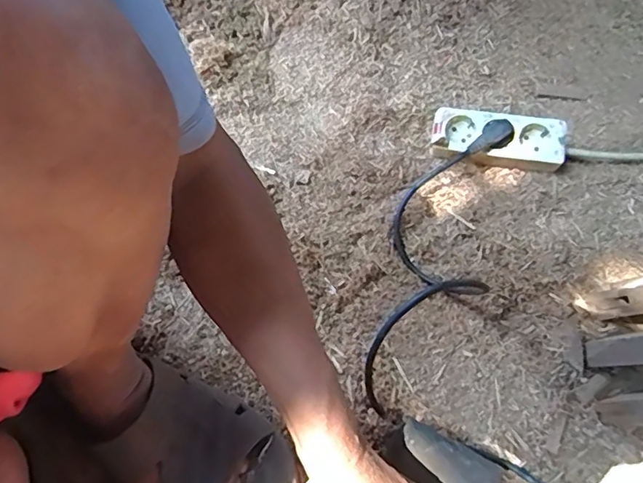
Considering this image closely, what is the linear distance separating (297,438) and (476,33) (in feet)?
2.107

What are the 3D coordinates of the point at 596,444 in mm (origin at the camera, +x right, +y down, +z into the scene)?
(261, 193, 514)

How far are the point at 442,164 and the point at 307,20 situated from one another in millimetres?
286

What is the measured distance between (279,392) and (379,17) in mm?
546

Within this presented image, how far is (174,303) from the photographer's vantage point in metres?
0.597

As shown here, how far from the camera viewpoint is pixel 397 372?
55.8 cm

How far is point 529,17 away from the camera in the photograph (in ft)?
2.750

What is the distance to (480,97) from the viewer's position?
74.5cm

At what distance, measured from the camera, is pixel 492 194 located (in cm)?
67.2

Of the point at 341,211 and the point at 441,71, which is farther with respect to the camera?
the point at 441,71

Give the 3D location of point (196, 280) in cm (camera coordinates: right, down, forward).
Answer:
(-8.8, 2.7, 37.9)

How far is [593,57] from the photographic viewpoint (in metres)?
0.835

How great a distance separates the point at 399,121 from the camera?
70.2 centimetres

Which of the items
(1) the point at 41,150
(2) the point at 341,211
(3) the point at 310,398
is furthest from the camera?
(2) the point at 341,211

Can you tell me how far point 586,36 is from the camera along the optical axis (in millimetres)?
858

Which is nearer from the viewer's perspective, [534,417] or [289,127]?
[534,417]

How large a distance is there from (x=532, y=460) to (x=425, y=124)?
416 mm

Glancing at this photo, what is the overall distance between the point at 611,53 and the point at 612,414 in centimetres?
59.5

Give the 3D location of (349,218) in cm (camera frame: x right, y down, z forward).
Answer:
(3.4, -2.7, 64.7)

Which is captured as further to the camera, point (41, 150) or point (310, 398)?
point (310, 398)

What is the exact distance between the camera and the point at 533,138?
2.176ft

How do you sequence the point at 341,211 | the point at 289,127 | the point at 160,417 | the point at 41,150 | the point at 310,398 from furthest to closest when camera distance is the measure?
the point at 289,127, the point at 341,211, the point at 160,417, the point at 310,398, the point at 41,150

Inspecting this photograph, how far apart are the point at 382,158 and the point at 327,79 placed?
5.79 inches
